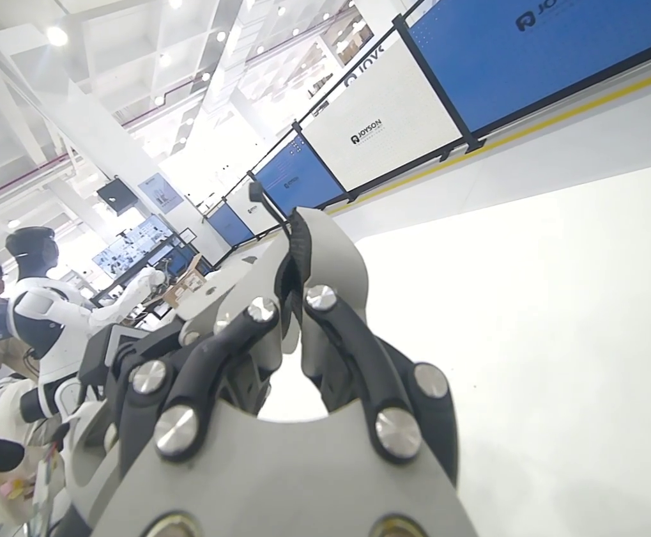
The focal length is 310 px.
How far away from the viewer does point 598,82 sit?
1.660 m

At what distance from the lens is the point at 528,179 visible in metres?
1.584

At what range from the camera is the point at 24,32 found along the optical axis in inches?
99.02

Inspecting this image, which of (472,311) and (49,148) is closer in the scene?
(472,311)

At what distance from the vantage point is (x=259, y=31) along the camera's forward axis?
15.988 ft

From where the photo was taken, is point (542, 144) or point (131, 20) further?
point (131, 20)

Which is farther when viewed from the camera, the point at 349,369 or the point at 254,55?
the point at 254,55

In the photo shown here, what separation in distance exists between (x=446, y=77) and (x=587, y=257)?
85.03 inches

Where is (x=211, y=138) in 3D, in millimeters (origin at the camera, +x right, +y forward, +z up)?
(-2379, 5623, 2769)

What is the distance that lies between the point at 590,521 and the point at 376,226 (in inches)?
86.13

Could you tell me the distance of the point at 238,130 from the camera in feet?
18.777

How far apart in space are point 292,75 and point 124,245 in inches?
184.42

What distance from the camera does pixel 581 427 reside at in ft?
0.772

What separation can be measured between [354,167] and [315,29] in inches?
180.03

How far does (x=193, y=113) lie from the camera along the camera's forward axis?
18.226 feet

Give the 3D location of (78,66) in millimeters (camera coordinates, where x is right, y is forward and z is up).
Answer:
(-3527, 3440, 2889)

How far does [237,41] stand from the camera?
15.848ft

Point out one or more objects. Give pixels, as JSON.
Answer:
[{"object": "zip tie", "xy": [257, 193]}]
